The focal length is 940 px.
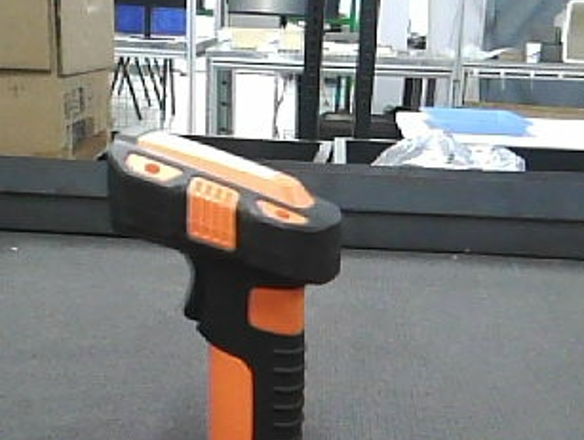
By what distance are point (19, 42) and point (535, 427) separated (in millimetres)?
672

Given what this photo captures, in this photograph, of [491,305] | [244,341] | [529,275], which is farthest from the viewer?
[529,275]

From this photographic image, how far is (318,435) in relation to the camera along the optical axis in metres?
0.549

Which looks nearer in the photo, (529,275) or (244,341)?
(244,341)

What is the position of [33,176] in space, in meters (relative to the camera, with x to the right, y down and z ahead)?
(-0.267, -0.045, 0.978)

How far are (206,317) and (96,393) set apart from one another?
0.714 ft

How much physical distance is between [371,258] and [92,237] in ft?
0.958

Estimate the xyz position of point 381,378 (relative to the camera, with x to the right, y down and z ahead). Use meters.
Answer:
(0.061, 0.108, 0.638)

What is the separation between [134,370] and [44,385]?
6.1 cm

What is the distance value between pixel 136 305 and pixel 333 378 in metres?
0.208

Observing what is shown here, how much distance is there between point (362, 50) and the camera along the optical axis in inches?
80.02

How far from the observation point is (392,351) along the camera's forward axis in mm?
686

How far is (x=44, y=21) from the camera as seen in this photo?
3.210ft

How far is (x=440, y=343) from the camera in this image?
0.707 metres

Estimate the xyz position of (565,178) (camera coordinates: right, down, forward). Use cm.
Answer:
(27.3, -4.1, 94.5)

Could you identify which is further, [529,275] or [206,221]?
[529,275]

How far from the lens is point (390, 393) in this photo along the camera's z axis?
610 mm

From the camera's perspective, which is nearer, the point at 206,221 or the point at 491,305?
the point at 206,221

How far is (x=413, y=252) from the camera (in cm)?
95.8

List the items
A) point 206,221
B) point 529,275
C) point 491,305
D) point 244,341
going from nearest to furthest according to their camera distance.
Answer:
point 206,221 < point 244,341 < point 491,305 < point 529,275

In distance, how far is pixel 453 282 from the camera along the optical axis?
858mm

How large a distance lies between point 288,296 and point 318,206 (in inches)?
1.64

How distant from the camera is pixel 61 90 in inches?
39.95
